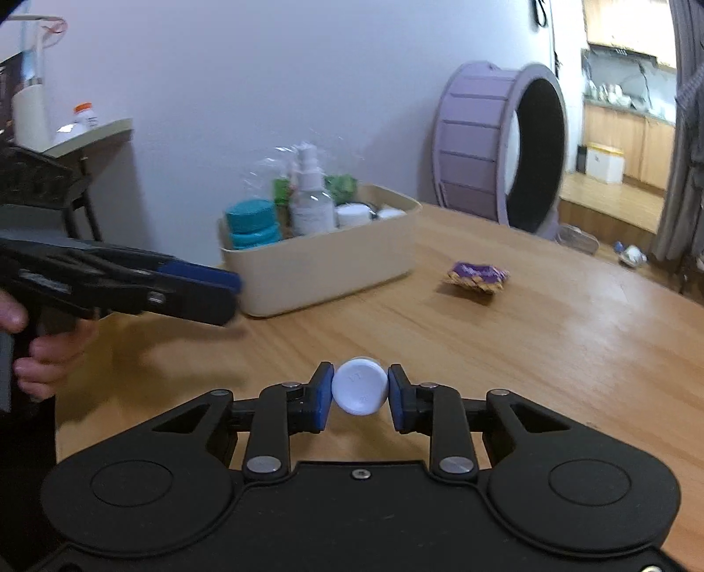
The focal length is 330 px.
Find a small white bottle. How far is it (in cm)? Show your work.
Pixel: (360, 393)
Edge pixels: (360, 357), (360, 416)
Size in pixels = 416 - 357 = 59 px
Real size ~ 2.6 cm
Depth = focal length * real size / size in pixels = 330 * 2.6 / 59 = 14.5 cm
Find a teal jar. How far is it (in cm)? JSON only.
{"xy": [253, 225], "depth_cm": 27.2}
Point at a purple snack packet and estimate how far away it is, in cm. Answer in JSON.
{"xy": [478, 276], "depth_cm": 30.2}
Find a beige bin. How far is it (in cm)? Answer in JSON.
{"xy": [326, 269], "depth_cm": 28.9}
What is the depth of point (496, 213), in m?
1.027
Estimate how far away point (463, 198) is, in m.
1.121
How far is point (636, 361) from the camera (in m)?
0.200
